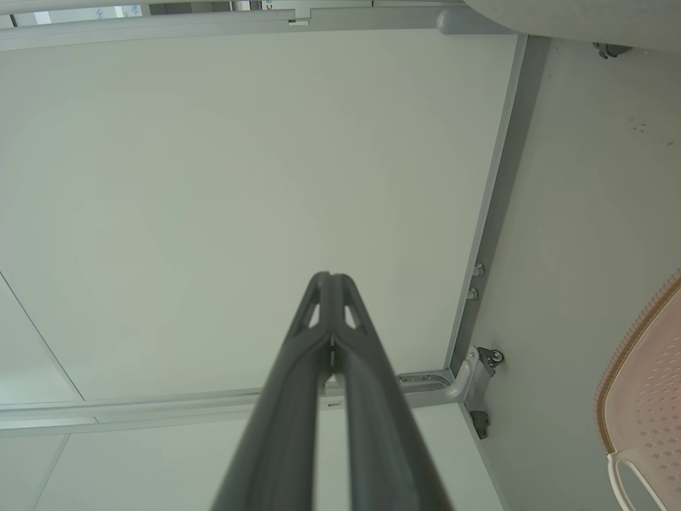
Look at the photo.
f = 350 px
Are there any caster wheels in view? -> Yes, there are small caster wheels near the floor.
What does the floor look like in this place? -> It is a plain, smooth greyish floor with a few small dark marks.
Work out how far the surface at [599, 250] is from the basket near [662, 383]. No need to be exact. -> 26 centimeters.
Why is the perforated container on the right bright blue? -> It isn't blue; it's pale pink.
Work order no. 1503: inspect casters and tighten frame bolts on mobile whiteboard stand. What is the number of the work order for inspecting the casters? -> The work order number is 1503.
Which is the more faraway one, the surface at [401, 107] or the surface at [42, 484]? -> The surface at [42, 484].
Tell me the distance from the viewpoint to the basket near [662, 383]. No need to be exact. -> 42 centimeters.
